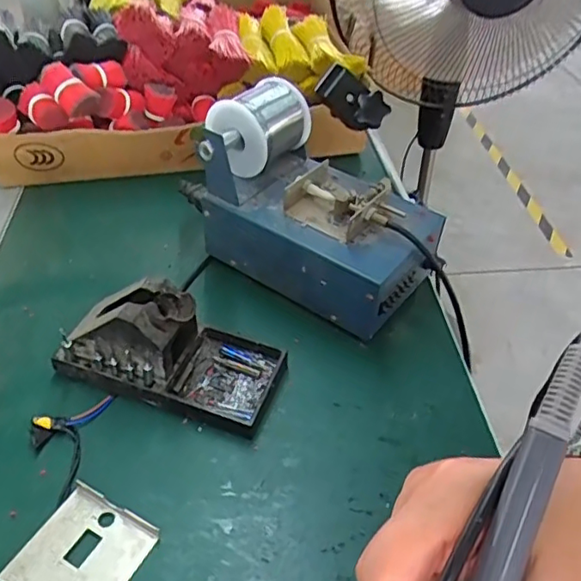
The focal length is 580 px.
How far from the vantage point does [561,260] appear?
192.9cm

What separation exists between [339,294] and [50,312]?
25.1cm

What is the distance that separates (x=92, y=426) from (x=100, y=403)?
0.068 ft

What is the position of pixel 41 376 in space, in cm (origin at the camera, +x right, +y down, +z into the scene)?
(-19.3, 6.7, 44.9)

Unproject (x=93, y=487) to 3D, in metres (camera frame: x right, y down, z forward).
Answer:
(-0.129, 0.129, 0.377)

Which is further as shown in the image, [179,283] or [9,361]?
[179,283]

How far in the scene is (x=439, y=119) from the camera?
121.6 cm

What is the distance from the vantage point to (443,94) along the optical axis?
111.3 cm

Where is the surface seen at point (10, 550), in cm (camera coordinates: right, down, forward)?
(-16.7, 15.5, 34.5)

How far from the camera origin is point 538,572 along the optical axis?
18.0 centimetres

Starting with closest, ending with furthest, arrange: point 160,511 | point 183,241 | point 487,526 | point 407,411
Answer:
point 487,526, point 160,511, point 407,411, point 183,241

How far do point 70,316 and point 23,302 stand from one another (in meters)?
0.045

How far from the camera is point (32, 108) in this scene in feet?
2.011

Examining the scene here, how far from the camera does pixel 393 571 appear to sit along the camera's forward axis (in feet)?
0.600

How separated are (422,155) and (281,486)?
111.6cm

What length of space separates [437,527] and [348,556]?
185mm

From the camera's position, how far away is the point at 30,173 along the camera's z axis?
63.7 centimetres

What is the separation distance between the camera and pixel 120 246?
591 mm

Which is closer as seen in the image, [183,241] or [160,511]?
[160,511]

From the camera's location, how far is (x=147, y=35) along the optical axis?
687 mm

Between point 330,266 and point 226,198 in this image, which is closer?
point 330,266

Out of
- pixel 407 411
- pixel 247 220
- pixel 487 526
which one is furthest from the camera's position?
pixel 247 220

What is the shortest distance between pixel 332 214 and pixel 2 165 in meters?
0.380
